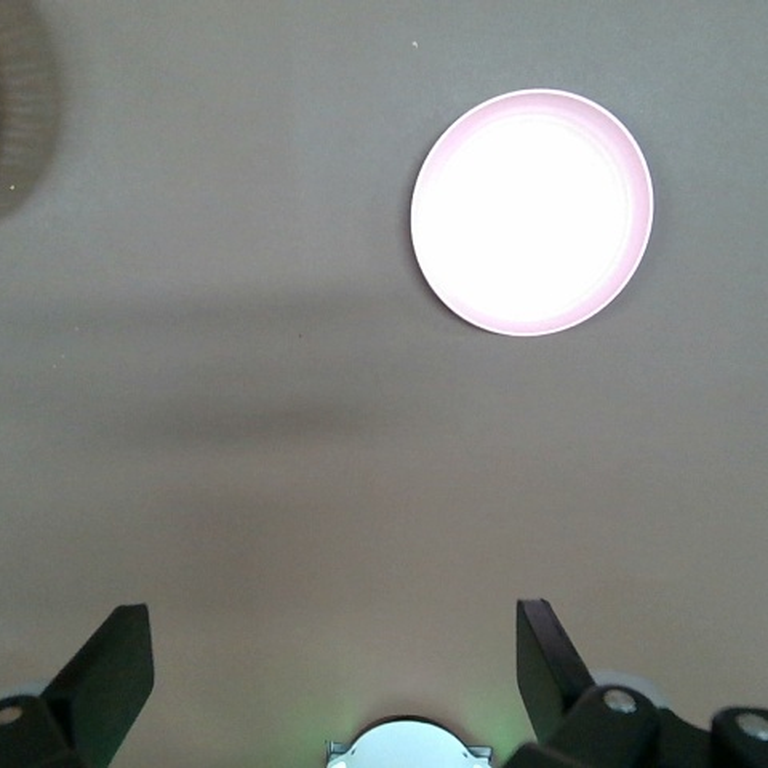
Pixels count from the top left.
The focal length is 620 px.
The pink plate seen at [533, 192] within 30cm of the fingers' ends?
no
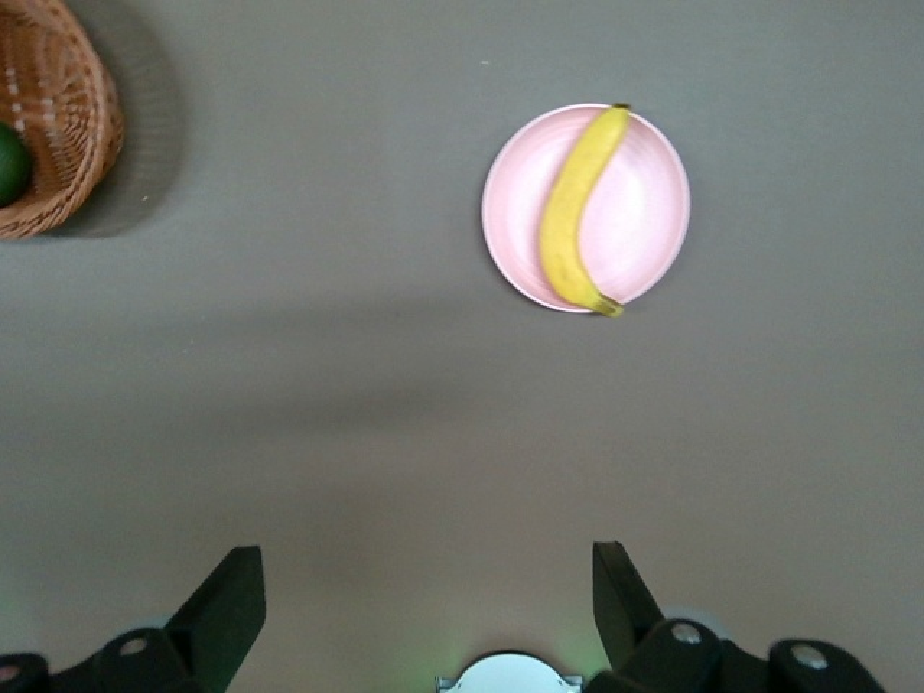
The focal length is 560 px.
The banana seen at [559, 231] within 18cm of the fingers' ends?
no
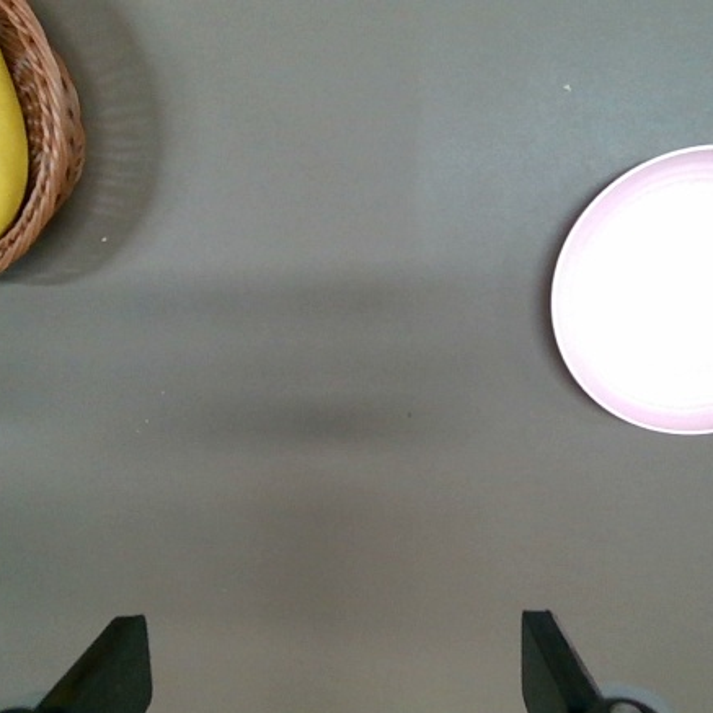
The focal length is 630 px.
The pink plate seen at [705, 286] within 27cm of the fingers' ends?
no
